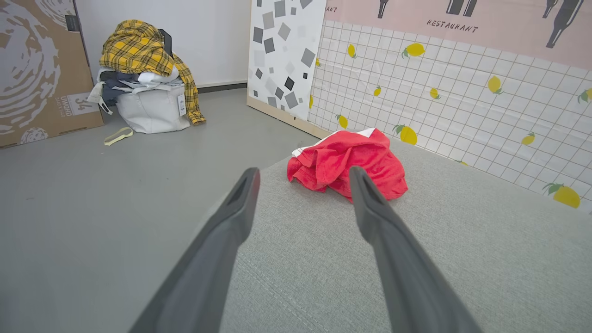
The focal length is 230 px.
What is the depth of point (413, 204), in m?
0.347
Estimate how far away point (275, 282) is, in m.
0.254
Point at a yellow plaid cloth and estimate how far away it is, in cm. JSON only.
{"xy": [134, 54], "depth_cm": 99.7}
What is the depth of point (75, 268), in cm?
56.3
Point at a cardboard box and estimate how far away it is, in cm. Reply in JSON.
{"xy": [46, 79], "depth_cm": 97.1}
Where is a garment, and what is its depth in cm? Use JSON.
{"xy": [321, 162], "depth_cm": 32.0}
